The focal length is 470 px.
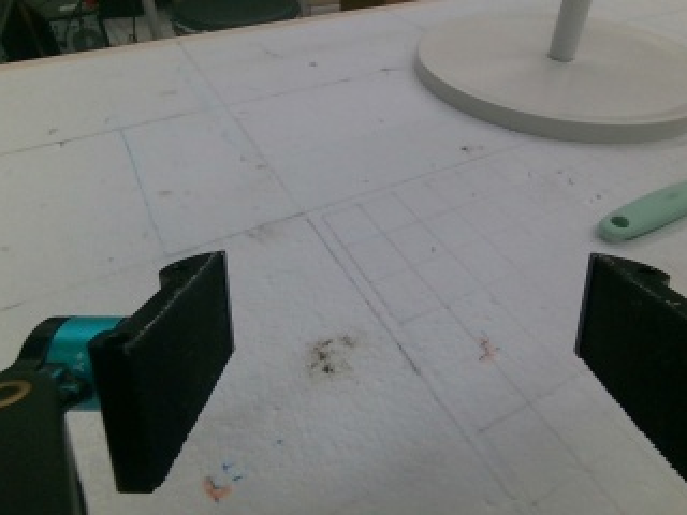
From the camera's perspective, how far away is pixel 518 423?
0.481 ft

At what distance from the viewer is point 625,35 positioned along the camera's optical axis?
1.213 feet

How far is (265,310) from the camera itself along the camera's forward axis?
7.20 inches

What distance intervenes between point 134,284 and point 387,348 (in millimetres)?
107

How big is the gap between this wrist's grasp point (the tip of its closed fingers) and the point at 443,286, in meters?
0.082

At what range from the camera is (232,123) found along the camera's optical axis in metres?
0.292

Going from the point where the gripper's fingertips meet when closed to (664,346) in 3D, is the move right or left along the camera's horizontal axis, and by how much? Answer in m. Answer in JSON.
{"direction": "right", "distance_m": 0.039}

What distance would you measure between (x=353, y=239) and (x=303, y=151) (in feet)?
0.265

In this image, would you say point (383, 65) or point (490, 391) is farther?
point (383, 65)

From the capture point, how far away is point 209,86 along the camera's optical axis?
13.02 inches

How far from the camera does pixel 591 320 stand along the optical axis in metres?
0.098

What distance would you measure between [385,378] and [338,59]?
0.288m

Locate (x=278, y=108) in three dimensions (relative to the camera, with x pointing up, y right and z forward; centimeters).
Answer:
(9.7, -4.2, 30.6)

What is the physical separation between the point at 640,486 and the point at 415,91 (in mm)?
269

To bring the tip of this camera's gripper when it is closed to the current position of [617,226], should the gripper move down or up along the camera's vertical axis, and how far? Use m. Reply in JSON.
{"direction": "up", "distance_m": 0.022}

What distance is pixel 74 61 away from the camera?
0.363m

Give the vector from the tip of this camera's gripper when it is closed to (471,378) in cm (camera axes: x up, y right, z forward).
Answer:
(-3.4, 3.0, 4.6)

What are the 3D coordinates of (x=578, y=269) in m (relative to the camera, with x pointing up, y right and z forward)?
(-0.005, 0.102, 0.197)

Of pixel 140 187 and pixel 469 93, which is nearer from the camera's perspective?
pixel 140 187

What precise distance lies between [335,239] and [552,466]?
4.85 inches

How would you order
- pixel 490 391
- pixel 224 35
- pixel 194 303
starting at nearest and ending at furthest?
pixel 194 303 < pixel 490 391 < pixel 224 35

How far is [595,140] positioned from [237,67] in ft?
0.842

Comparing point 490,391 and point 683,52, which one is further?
point 683,52

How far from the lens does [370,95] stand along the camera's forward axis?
0.319 m

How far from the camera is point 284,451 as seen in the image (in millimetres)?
142

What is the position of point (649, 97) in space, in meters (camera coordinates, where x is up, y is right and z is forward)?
(0.103, 0.197, 0.291)

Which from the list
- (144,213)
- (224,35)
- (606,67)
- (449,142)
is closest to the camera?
(144,213)
